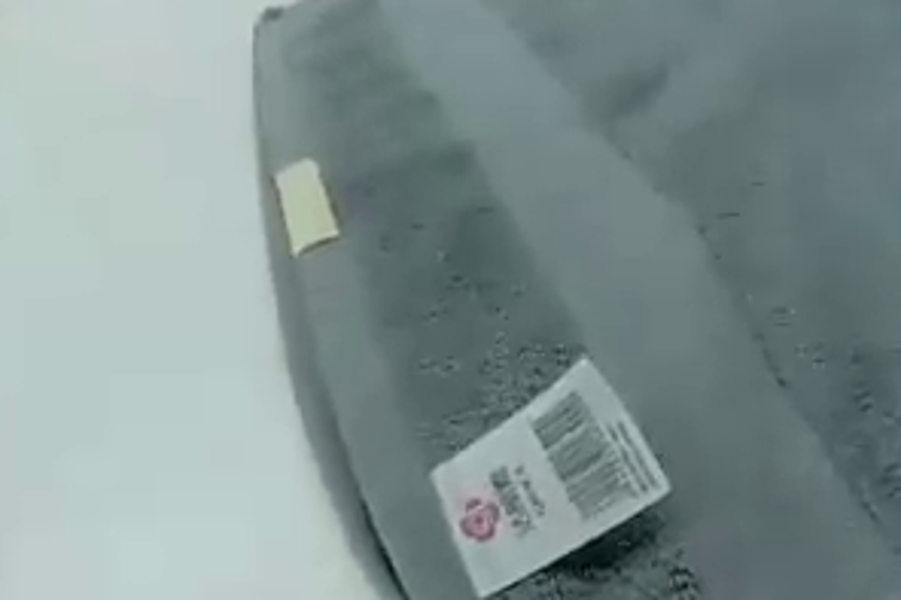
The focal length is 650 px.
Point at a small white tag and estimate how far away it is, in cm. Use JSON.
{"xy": [561, 470], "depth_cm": 13.5}
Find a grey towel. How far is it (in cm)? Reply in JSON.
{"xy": [710, 144], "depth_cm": 18.8}
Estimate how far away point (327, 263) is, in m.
0.185
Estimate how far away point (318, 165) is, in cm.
21.0
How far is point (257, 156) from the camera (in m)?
0.227
